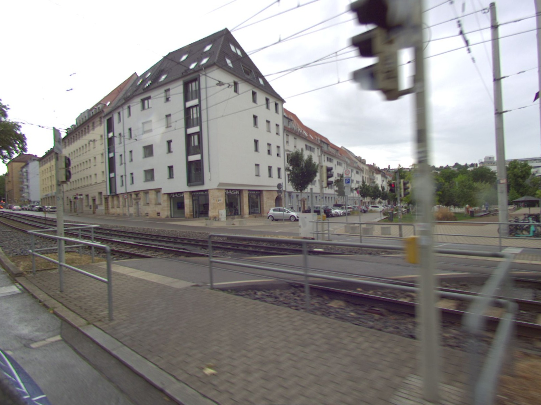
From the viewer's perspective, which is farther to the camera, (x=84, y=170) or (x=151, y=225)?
(x=84, y=170)

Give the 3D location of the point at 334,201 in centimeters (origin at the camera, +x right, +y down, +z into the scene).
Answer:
(1286, -19, 6693)

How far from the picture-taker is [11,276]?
7.36m

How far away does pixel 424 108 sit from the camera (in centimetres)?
234

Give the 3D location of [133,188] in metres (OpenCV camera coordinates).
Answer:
(-19.02, -1.91, 47.15)

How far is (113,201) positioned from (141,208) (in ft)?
35.4

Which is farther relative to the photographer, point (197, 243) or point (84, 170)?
point (84, 170)

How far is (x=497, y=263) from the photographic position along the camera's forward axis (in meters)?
8.96

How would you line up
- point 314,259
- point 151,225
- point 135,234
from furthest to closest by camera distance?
1. point 151,225
2. point 135,234
3. point 314,259

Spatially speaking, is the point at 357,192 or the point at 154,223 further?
the point at 154,223

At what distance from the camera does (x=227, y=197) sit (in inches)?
1536

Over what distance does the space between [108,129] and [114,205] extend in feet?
38.9

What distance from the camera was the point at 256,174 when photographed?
143ft

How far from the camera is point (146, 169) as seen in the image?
44431mm

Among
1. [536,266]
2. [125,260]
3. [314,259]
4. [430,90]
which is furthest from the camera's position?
[314,259]

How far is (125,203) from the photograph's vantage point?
49706 millimetres

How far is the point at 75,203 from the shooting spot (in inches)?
2364

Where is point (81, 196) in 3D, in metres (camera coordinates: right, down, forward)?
(-36.78, -1.12, 66.61)

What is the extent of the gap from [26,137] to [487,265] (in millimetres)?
71555

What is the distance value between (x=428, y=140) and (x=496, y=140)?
18.2m

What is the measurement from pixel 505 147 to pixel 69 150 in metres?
78.9

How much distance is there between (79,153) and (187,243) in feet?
203

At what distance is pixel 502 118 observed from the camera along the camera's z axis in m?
17.0
